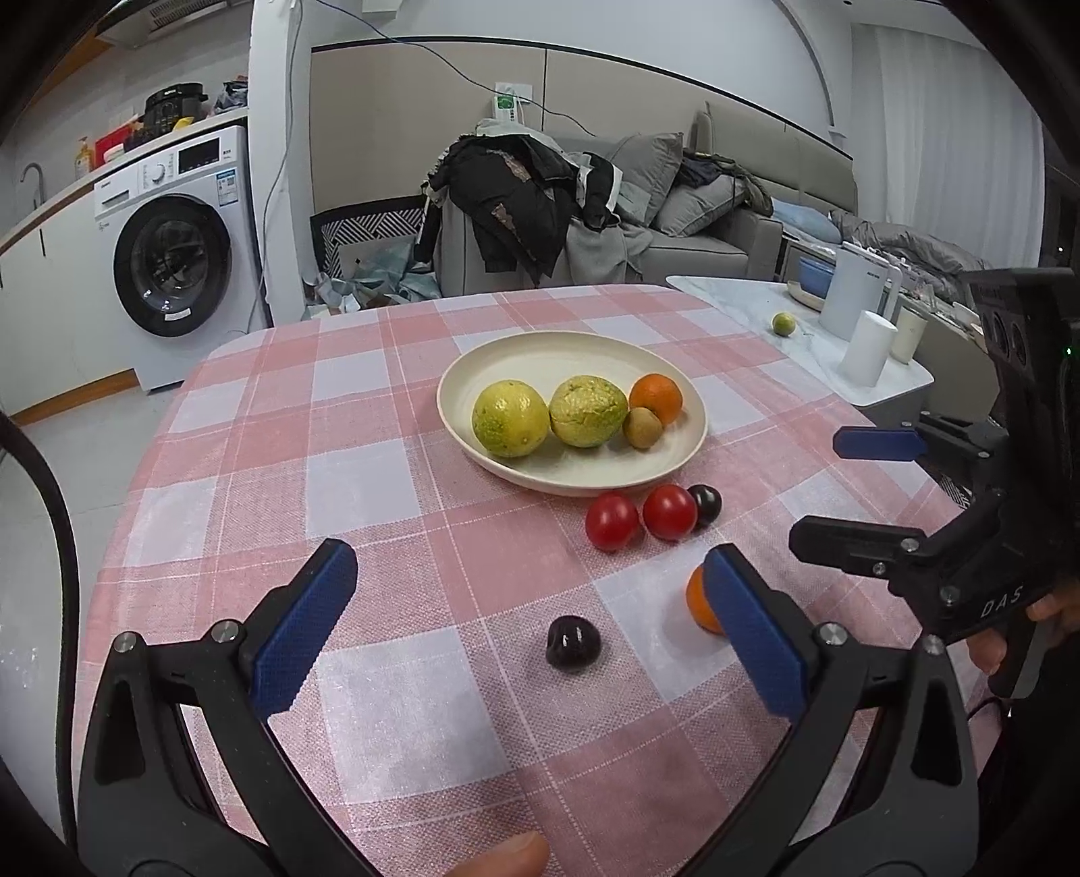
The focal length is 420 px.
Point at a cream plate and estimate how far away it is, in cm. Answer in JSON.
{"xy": [541, 360], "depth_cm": 36.4}
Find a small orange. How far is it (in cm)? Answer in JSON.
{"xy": [658, 394], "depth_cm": 28.4}
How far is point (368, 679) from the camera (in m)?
0.151
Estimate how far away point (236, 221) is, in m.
0.905
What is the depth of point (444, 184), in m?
1.022
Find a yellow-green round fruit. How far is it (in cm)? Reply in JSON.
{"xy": [507, 412], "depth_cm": 24.4}
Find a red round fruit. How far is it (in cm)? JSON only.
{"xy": [669, 513], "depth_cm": 21.2}
